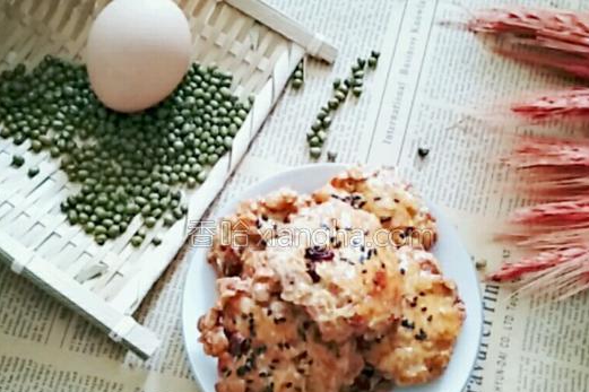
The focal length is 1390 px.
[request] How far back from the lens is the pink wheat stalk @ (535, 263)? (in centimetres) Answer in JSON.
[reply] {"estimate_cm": 69.6}
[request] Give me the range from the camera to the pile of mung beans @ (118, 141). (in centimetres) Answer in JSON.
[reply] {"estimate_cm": 72.7}
